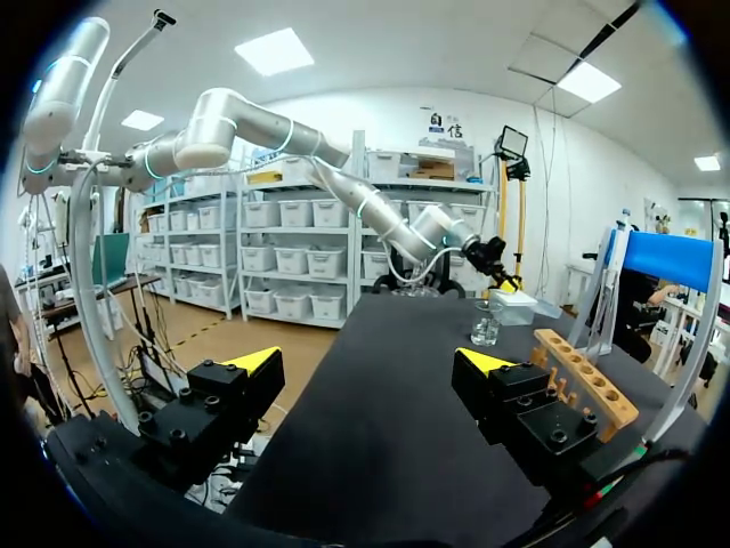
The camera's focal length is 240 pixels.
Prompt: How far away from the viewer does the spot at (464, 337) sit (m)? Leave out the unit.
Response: 0.49

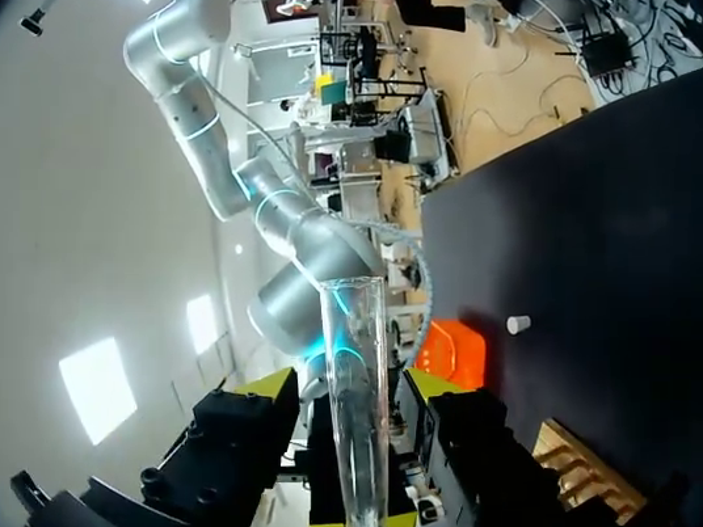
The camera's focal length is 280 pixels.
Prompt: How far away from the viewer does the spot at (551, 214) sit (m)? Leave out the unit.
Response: 0.24

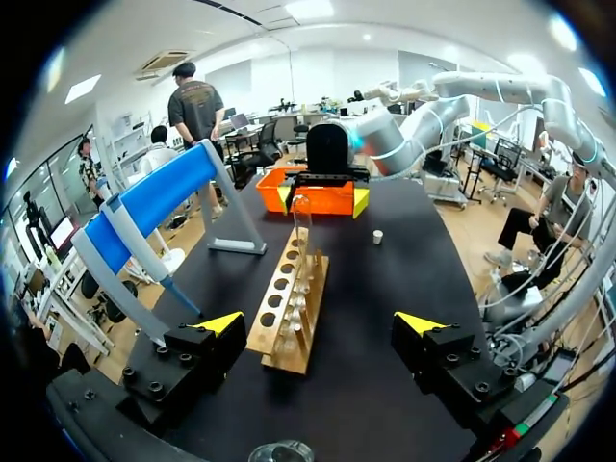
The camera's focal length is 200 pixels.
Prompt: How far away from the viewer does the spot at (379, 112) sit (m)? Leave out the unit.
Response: 0.35

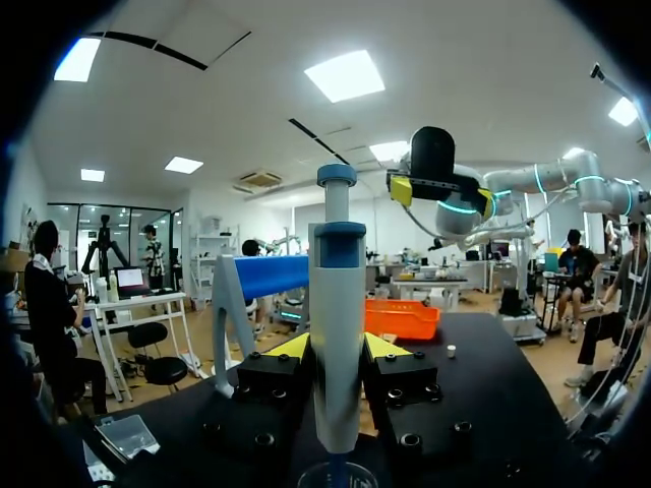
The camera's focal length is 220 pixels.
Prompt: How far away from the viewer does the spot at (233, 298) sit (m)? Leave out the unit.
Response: 0.28

